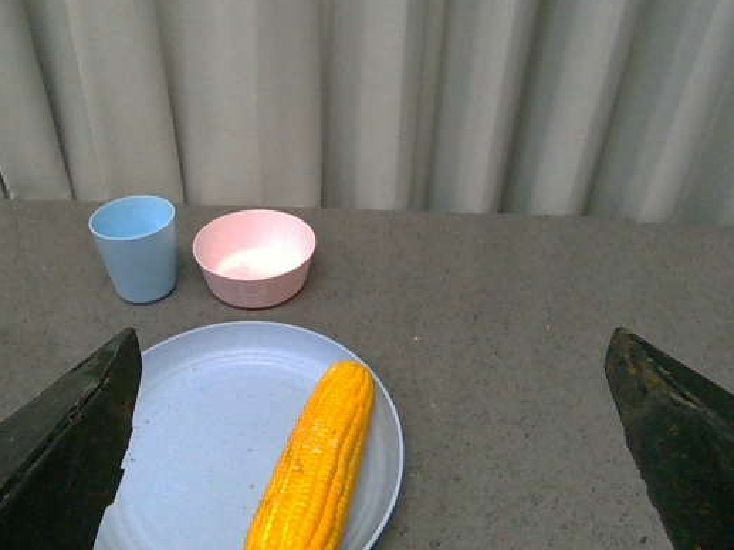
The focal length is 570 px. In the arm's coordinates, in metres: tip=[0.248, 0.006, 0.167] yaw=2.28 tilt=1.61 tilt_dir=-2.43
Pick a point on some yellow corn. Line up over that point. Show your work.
Yellow corn: at (304, 506)
Going straight down, the gripper lands: below the image
Offset right in the image: about -0.019 m
Offset up in the image: about 0.125 m
Image right, in the arm's axes = (cos(yaw), sin(yaw)) = (cos(2.28), sin(2.28)) = (-0.651, 0.759)
Image up, in the arm's axes = (-sin(yaw), cos(yaw)) = (-0.759, -0.651)
Move = offset right * image right + offset up * image up = -0.019 * (-0.651, 0.759) + 0.125 * (-0.759, -0.651) = (-0.083, -0.096) m
Target = tip + move = (0.248, 0.006) + (-0.083, -0.096) = (0.165, -0.090) m
Length of the move = sqrt((-0.083)^2 + (-0.096)^2) = 0.127 m
Already lined up (within 0.02 m)? 0.127 >= 0.02, so no
